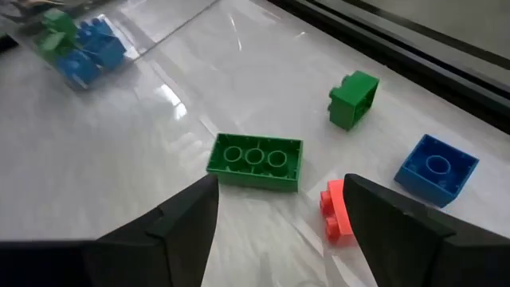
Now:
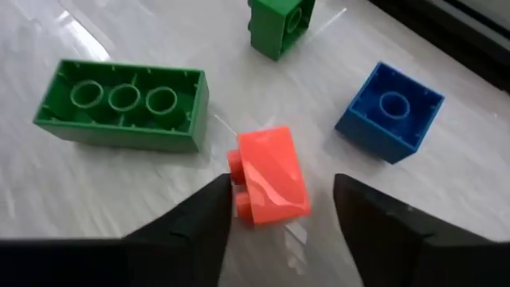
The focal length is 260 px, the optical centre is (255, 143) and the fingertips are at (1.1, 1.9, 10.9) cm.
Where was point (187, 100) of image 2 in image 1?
[292, 159]
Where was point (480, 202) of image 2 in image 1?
out of view
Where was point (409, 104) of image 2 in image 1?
[450, 164]
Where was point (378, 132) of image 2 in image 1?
[426, 183]
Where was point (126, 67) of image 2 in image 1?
[255, 137]
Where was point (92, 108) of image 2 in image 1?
[235, 162]
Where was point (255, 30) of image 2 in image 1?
[333, 111]
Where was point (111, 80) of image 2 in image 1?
[246, 145]
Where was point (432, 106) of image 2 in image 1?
[468, 166]
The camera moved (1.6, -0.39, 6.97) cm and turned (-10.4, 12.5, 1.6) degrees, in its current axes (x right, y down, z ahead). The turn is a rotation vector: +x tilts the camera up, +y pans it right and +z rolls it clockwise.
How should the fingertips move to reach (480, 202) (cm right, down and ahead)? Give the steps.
Same point in image 1: out of view, so can't triangulate
Depth ≈ 12.3 cm
Right of the camera ≈ 10.8 cm
Down from the camera ≈ 2.8 cm
Offset = (right, down, depth) - fingertips = (10.8, 2.8, 12.3) - (1.1, 1.9, 10.9) = (9.7, 0.9, 1.4) cm
Between the fingers? no
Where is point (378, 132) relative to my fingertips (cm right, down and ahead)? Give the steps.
Same point in image 1: (426, 183)
Lens distortion: small, but the shift is too small to rely on once the turn is undone
Depth ≈ 11.3 cm
Right of the camera = (x - centre x) · depth / focal length = (378 - 255) · 11.3 / 260 = 5.3 cm
Down from the camera = (y - centre y) · depth / focal length = (132 - 143) · 11.3 / 260 = -0.5 cm
Offset = (right, down, depth) - fingertips = (5.3, -0.5, 11.3) - (1.1, 1.9, 10.9) = (4.2, -2.4, 0.4) cm
Between the fingers? no
